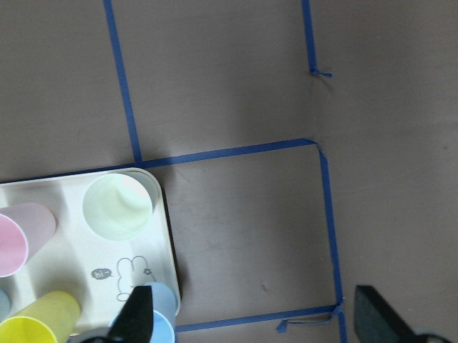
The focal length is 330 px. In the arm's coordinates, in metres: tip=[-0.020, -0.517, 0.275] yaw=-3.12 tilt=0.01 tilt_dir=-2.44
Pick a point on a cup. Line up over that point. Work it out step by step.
Cup: pixel (48, 319)
Spot straight below the gripper: (239, 193)
Offset right in the picture ≈ -0.229 m
Offset up in the picture ≈ -0.132 m
Picture right, in the arm's axes = (cos(yaw), sin(yaw)) = (cos(-3.12), sin(-3.12)) = (-1.000, -0.022)
Picture up, in the arm's axes = (-sin(yaw), cos(yaw)) = (0.022, -1.000)
Move = offset right × picture right + offset up × picture up = -0.229 × (-1.000, -0.022) + (-0.132) × (0.022, -1.000) = (0.226, 0.137) m
New position = tip + move = (-0.020, -0.517) + (0.226, 0.137) = (0.206, -0.380) m
Distance to move = √(0.226² + 0.137²) = 0.264 m
Lined up to begin with (within 0.02 m)? 0.264 ≥ 0.02, so no
